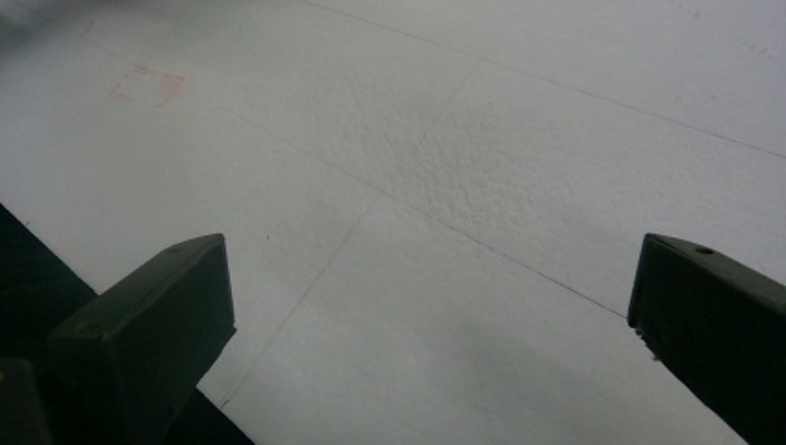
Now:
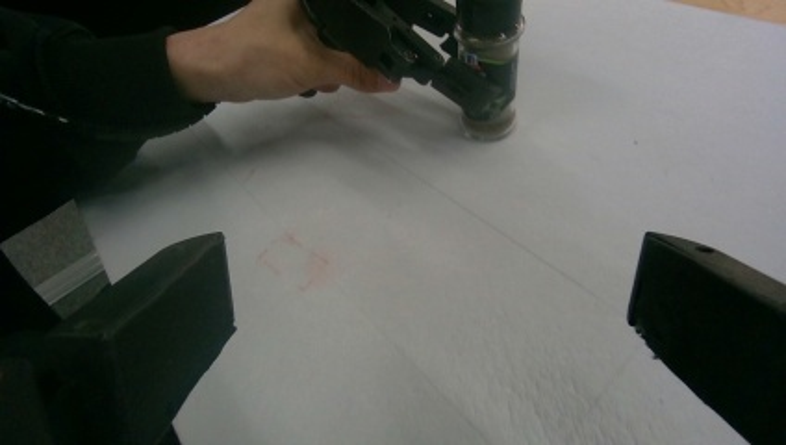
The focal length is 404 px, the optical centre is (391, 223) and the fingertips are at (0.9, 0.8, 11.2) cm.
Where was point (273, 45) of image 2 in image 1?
out of view
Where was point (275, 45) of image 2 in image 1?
out of view
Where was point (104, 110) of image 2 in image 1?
out of view
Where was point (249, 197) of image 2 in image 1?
[93, 46]
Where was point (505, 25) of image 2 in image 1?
out of view
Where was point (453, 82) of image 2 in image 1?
out of view
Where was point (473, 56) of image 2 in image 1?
out of view
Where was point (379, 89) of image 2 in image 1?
out of view
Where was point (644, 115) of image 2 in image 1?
out of view
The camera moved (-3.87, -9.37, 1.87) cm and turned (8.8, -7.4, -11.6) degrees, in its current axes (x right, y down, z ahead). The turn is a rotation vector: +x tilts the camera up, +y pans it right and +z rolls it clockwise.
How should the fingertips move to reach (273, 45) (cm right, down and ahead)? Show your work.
In image 1: out of view, so can't triangulate
Estimated depth: about 25.1 cm
Right of the camera: about -7.4 cm
Down from the camera: about -11.2 cm
Offset = (right, down, depth) - fingertips = (-7.4, -11.2, 25.1) - (0.9, 0.8, 11.2) = (-8.3, -12.0, 13.9) cm
Would closing now pinch that exact spot? no
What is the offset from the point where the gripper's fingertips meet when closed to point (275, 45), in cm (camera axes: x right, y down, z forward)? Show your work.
In image 1: out of view, so can't triangulate
Estimated depth: about 25.1 cm
Right of the camera: about -7.3 cm
Down from the camera: about -11.2 cm
Offset = (right, down, depth) - fingertips = (-7.3, -11.2, 25.1) - (0.9, 0.8, 11.2) = (-8.2, -12.0, 13.9) cm
Would closing now pinch that exact spot? no
